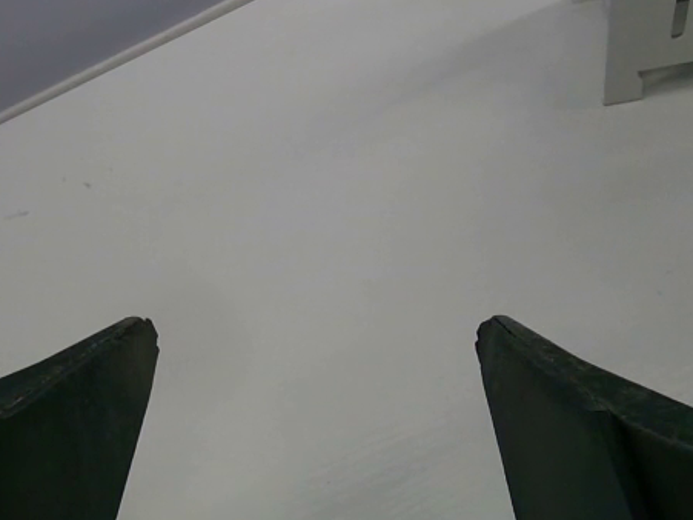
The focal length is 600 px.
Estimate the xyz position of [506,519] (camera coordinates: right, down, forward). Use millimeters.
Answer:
(59, 96, 223)

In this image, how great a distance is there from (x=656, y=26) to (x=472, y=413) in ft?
0.674

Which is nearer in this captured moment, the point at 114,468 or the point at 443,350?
the point at 114,468

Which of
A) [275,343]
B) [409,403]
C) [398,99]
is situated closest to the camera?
[409,403]

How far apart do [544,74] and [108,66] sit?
378mm

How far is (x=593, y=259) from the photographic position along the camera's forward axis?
27.6cm

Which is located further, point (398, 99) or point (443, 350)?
point (398, 99)

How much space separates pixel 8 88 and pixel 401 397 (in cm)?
47.6

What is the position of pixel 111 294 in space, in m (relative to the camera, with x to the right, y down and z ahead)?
(-0.138, 0.020, 0.349)

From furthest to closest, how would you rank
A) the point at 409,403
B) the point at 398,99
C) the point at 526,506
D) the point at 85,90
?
1. the point at 85,90
2. the point at 398,99
3. the point at 409,403
4. the point at 526,506

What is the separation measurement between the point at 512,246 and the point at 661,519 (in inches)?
9.12

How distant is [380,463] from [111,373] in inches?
6.03

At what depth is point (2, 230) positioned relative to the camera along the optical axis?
41.6 centimetres

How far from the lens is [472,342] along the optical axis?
26.9cm

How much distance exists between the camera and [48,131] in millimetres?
476

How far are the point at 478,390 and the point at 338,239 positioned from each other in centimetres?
11.4

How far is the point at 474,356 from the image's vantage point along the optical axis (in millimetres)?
264

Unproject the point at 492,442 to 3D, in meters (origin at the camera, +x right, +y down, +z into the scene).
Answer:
(0.058, 0.073, 0.241)

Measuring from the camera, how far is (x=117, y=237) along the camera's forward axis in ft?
1.235

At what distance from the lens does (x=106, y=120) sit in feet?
1.513

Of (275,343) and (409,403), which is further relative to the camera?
(275,343)

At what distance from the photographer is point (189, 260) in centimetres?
34.7

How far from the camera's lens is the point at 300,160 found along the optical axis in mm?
371
